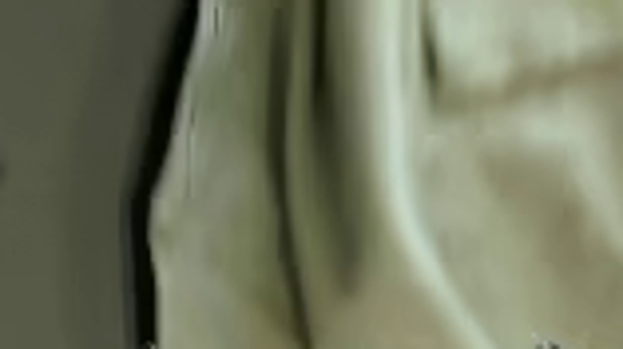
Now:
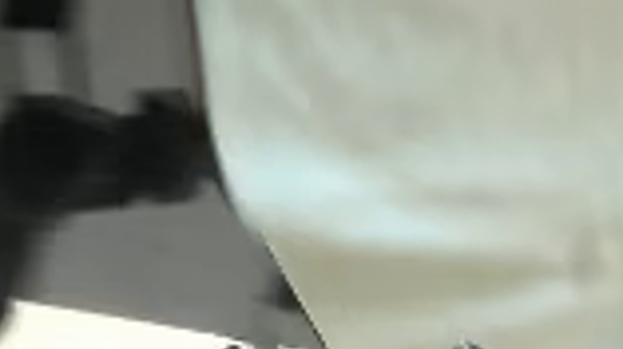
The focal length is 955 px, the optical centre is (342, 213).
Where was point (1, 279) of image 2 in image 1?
out of view
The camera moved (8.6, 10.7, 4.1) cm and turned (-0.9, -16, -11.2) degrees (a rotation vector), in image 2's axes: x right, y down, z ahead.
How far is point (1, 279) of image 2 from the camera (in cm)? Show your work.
Same point in image 1: out of view, so can't triangulate
Depth by eye: about 28.2 cm
